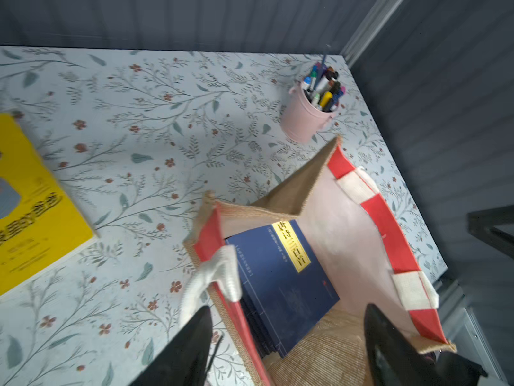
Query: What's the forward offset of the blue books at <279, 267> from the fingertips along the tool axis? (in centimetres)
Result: 19
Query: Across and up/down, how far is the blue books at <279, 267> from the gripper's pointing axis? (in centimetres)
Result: left by 1; down by 16
